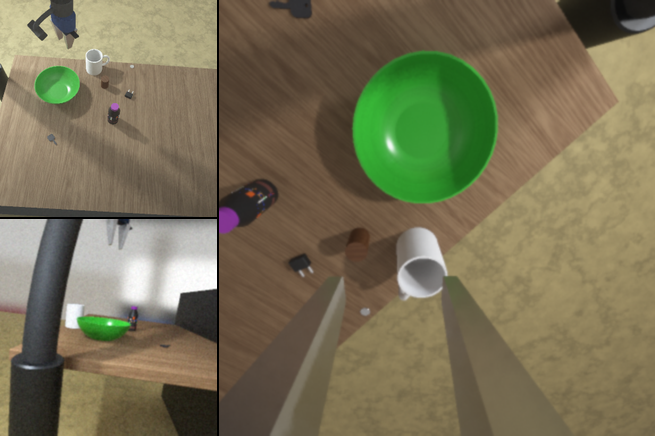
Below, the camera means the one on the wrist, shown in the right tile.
fingertips to the key at (295, 7), forward component along the tool axis only (cm)? A rough figure will do.
=> Approximately 32 centimeters.
How far is the bottle at (243, 206) laterally from where the fingertips are (cm)? A rough figure will do.
=> About 20 centimeters to the left.
Is the mug at (422, 270) at a distance of less than 20 centimeters from the tips of the gripper fingers? Answer yes or no.
=> no
Q: lateral offset of the cylinder at (358, 245) from the end effector's fingertips. Answer in cm. A rough figure will do.
=> It's 7 centimeters to the left.
Hey, is the plug at (300, 263) within 70 centimeters of your fingertips right now? Answer yes or no.
=> yes
State the up/down offset of the key at (295, 7) from the gripper's pointing line in the tool frame. Answer in cm. A rough figure will do.
=> Should be 18 centimeters up.
Tell me whether the jaws would still fall short of the cylinder at (358, 245) once pushed 10 centimeters along their axis. Answer yes or no.
=> yes
